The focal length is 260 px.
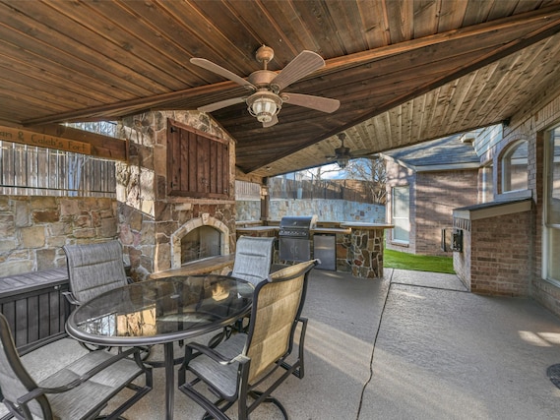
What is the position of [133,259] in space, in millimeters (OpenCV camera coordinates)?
(-2013, 674, 3518)

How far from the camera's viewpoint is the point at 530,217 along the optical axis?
4.43m

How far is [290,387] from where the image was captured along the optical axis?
7.18 feet

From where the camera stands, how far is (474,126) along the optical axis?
19.0 feet

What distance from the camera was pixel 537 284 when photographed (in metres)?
4.23

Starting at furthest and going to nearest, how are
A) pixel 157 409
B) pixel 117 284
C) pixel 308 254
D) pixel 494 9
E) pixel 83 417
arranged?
pixel 308 254 > pixel 117 284 > pixel 494 9 > pixel 157 409 > pixel 83 417

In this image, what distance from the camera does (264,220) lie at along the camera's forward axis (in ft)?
25.0

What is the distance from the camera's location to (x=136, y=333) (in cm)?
159

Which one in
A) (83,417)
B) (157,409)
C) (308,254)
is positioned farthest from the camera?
(308,254)

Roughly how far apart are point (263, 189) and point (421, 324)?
5.21 meters

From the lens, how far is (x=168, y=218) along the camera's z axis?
3516 millimetres

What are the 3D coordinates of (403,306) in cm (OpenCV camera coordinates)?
(183, 145, 406)

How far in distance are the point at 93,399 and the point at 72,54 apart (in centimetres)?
243

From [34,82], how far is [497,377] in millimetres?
4864

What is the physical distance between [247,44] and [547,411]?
3600 mm

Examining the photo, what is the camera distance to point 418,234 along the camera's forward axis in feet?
27.7

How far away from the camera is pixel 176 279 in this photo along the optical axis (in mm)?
2802

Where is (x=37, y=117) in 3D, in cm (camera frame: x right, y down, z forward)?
(-281, -107, 293)

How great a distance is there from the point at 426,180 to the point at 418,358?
7.14 m

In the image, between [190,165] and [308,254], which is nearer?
[190,165]

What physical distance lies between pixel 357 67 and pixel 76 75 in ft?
9.08

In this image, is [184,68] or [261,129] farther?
[261,129]
